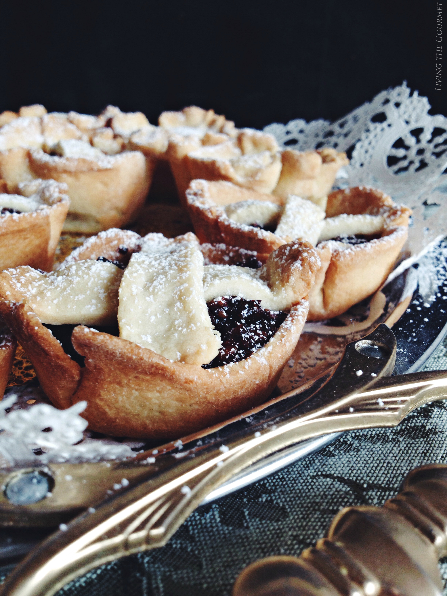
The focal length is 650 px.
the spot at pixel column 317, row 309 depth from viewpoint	21.4 cm.
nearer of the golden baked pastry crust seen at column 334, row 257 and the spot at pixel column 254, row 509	The spot at pixel column 254, row 509.
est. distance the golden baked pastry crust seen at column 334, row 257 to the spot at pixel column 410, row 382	6.5 cm.
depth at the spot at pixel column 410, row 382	15.3 cm.
